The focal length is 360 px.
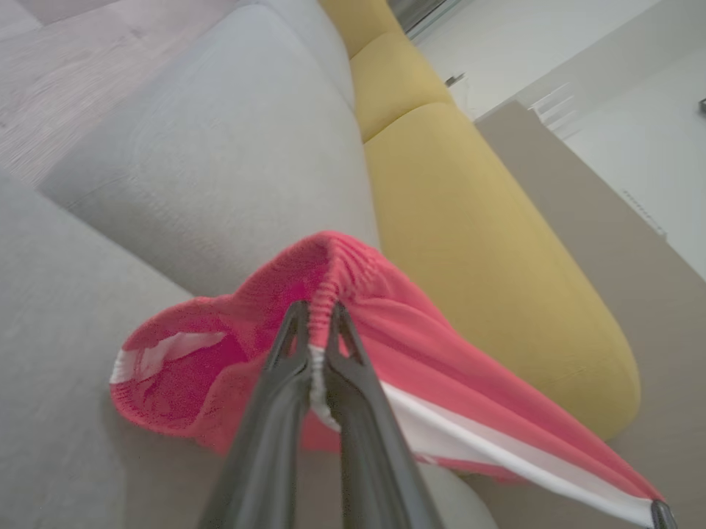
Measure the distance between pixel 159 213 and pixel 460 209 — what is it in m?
0.694

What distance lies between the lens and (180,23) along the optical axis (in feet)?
4.293

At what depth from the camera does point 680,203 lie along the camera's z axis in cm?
119.2

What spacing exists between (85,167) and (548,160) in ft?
4.377

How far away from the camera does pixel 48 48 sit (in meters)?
0.726

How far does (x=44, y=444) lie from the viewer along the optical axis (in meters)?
0.147

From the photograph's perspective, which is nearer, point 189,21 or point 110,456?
point 110,456

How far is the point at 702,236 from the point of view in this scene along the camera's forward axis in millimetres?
1093

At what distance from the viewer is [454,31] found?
7.921ft

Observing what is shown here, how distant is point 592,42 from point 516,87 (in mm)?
296

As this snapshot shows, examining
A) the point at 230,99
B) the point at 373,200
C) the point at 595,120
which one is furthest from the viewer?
the point at 595,120

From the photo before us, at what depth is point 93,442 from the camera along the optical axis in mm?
164

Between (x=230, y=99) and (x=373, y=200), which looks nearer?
(x=230, y=99)

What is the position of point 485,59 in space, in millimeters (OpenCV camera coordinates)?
(674, -1056, 1939)

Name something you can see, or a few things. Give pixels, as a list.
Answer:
- garment (433,383)

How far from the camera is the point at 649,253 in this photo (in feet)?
2.930

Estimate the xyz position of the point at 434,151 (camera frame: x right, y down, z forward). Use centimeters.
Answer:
(23.6, -32.9, 109.1)

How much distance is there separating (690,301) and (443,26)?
8.233 ft
